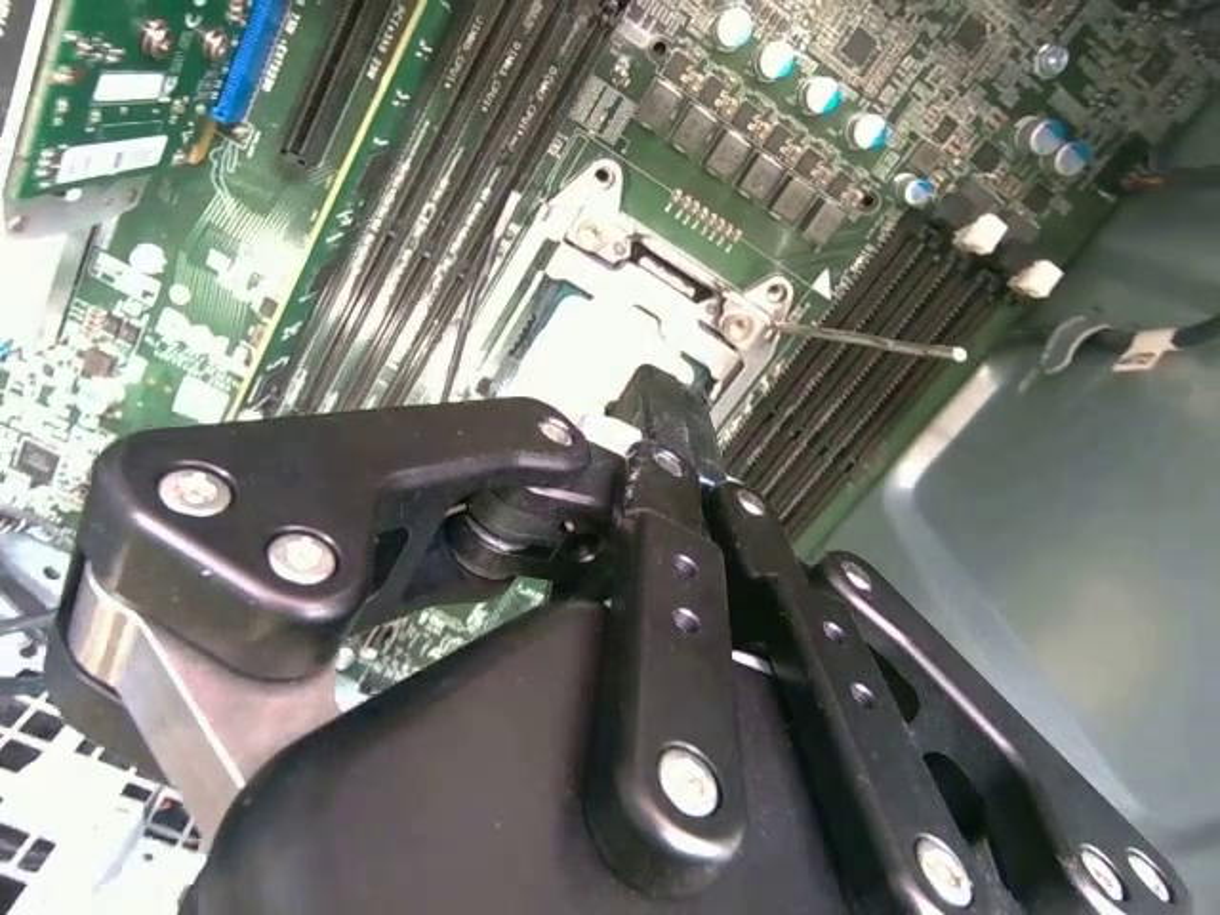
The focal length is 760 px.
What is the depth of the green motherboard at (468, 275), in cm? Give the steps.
Physical size ≈ 26.1 cm
Endpoints: (75, 275), (1057, 275)
Size in the image = 1057 - 75 = 982 px
Depth = focal length · physical size / size in the image = 760 · 26.1 / 982 = 20.2 cm
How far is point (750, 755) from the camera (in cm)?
7.7
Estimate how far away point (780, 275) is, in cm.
20.8
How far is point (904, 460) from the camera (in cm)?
23.2
